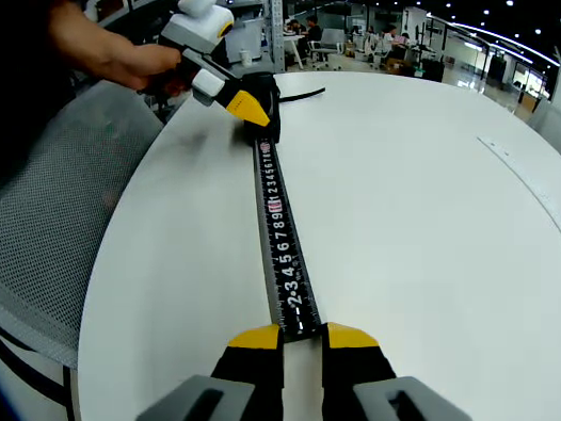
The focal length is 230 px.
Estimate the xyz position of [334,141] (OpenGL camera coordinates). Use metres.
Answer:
(0.067, 0.088, -0.271)

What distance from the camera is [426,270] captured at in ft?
0.46

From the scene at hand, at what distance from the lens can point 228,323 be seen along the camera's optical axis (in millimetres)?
131

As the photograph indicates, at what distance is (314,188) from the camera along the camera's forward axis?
0.692 feet

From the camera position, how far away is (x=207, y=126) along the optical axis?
1.143ft

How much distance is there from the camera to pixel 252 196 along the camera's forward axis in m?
0.21

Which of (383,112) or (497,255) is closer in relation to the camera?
(497,255)

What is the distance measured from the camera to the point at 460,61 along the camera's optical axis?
10.286 feet

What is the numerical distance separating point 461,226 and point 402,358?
0.447ft

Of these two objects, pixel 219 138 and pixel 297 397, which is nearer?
pixel 297 397

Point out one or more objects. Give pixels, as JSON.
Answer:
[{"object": "grey mesh chair", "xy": [35, 243]}]

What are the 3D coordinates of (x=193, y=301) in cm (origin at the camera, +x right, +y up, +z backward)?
(-6.3, -6.3, -14.3)

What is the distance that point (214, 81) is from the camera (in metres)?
0.19

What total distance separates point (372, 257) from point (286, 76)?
1.887 ft

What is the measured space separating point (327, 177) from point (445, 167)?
0.510ft

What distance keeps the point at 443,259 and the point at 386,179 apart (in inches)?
4.00

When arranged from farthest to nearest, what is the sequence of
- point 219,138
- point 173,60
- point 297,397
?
point 219,138 → point 173,60 → point 297,397

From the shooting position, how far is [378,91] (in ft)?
1.42
